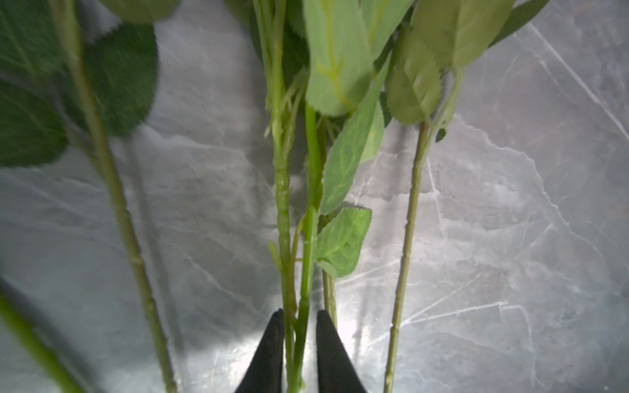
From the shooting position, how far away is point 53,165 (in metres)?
0.091

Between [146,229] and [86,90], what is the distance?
0.189 ft

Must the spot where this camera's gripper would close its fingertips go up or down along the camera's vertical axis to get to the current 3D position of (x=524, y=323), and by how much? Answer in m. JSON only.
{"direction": "down", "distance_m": 0.036}

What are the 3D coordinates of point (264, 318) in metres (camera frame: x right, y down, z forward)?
(-0.019, 0.058, 0.113)

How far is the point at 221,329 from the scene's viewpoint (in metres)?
0.107

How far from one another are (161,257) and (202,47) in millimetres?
95

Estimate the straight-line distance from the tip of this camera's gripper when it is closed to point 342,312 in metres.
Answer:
0.040

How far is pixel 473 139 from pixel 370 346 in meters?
0.146

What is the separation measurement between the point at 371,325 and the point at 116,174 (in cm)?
15.0

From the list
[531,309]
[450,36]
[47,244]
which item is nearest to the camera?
[47,244]

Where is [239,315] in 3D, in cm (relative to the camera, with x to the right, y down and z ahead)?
(-3.1, 5.5, 11.0)

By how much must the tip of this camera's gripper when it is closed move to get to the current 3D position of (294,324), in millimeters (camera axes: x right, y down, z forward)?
(-3, 1, 2)

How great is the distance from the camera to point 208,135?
0.350 feet

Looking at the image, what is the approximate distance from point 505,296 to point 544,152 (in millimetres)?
111

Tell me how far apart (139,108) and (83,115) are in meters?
0.021

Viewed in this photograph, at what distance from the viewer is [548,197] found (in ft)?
0.569

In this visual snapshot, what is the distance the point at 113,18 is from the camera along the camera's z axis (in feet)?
0.316

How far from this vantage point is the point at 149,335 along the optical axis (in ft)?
0.325

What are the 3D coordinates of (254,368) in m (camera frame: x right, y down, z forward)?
(-0.014, 0.046, 0.064)

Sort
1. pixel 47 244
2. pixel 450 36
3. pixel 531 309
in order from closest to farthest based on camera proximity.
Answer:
1. pixel 47 244
2. pixel 450 36
3. pixel 531 309

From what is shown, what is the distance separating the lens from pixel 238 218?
0.110 m

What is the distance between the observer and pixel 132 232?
97mm

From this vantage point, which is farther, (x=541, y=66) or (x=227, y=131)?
(x=541, y=66)

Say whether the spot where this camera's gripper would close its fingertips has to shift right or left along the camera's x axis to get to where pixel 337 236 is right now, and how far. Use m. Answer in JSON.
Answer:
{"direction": "right", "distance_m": 0.018}

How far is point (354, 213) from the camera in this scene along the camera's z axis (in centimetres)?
11.5

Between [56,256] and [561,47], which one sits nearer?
[56,256]

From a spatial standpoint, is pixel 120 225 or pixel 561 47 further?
pixel 561 47
